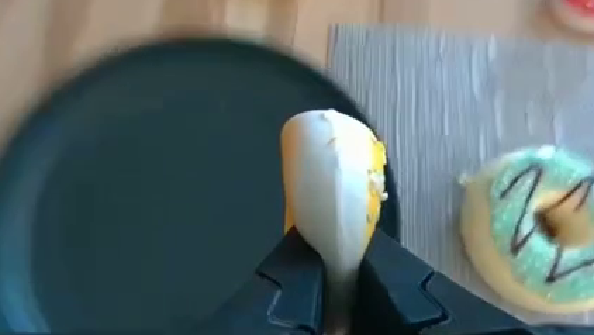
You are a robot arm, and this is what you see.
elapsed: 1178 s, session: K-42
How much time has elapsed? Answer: 1178 s
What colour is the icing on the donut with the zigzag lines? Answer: The icing is a pale mint green.
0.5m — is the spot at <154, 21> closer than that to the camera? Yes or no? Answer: Yes
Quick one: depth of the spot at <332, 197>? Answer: 0.087m
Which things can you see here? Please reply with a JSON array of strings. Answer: ["round dark plate or pan", "iced donut", "striped mat", "wooden surface", "black gripper fingers", "white and yellow-orange object in the gripper", "partly visible red object"]
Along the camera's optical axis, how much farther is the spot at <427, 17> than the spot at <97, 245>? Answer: 0.076m
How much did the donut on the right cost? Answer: Can't tell from the photo.
